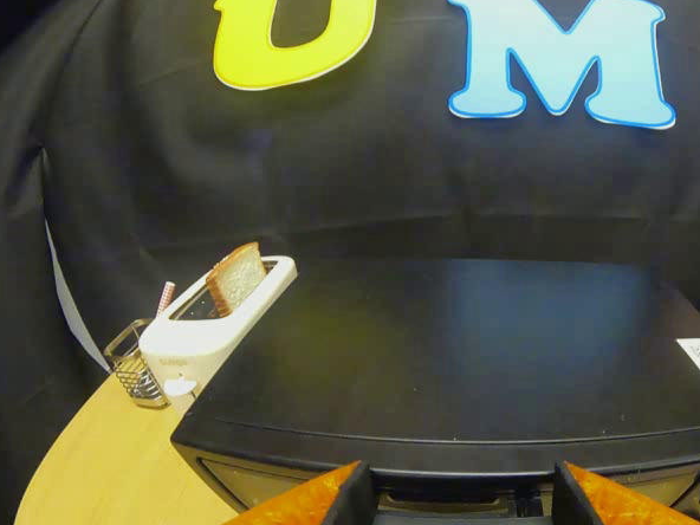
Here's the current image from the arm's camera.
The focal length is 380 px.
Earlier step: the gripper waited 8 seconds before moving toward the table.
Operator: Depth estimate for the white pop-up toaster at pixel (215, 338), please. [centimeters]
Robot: around 30.4 cm
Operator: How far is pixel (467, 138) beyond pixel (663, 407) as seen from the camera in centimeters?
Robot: around 39.4 cm
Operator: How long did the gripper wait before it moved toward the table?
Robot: 8 seconds
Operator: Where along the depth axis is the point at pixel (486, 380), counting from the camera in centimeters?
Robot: around 16.6 cm
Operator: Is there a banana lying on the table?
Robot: No, there isn't.
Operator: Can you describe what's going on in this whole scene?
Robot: A white toaster with a slice of bread sticking out sits on a light wooden table, next to a small metal wire basket and a big black boxy appliance. Behind them hangs a dark cloth with large yellow and light blue letters on it. Two orange-tipped gripper fingers reach in from the bottom of the view.
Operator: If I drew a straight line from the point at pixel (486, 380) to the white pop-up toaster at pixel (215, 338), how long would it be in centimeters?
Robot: around 22.8 cm
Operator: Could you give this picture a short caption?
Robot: Toast-making corner with black curtain backdrop
